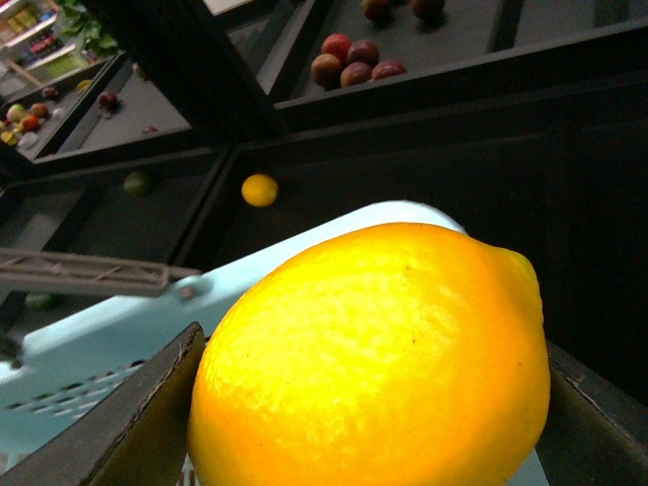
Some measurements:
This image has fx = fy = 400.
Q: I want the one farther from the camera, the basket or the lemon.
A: The basket is the farther one.
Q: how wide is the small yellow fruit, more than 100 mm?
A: Nope.
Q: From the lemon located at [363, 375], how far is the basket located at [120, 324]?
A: Looks like 170 mm.
